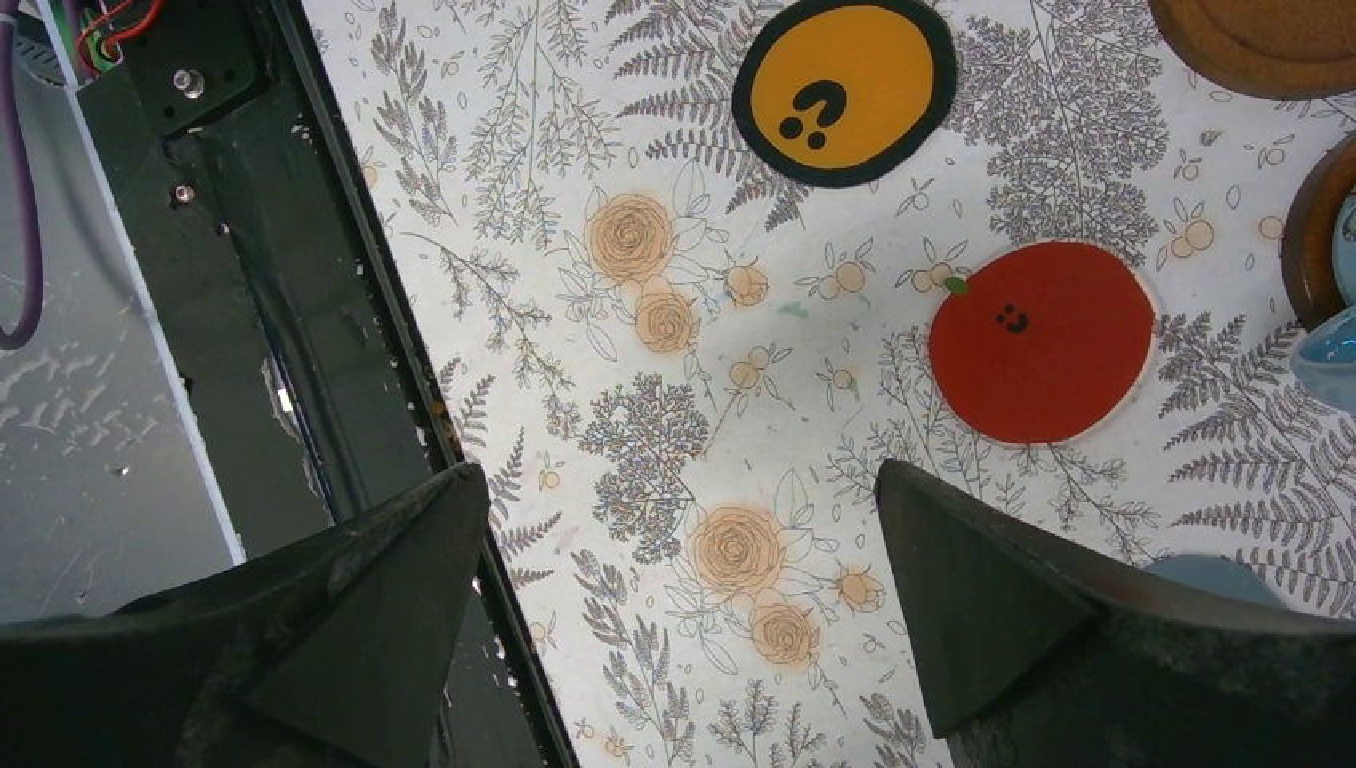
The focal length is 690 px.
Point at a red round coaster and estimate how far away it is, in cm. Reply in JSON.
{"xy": [1043, 328], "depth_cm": 27.7}
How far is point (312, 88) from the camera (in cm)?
34.2
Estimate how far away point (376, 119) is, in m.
0.336
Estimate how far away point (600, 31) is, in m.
0.311
